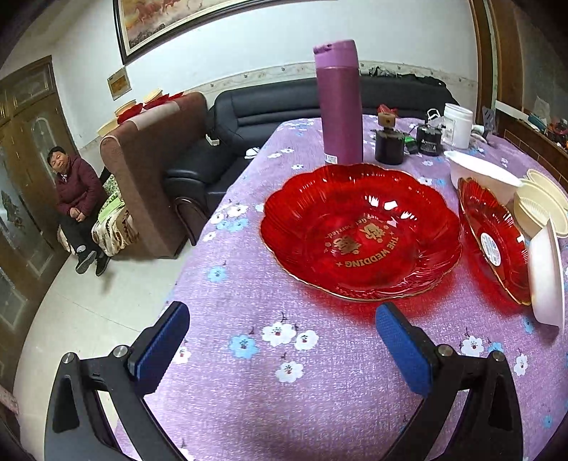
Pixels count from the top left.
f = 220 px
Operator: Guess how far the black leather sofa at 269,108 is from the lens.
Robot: 135.0 centimetres
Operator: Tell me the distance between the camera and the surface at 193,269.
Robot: 23.3 centimetres
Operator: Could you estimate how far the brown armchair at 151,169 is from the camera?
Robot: 106.9 centimetres
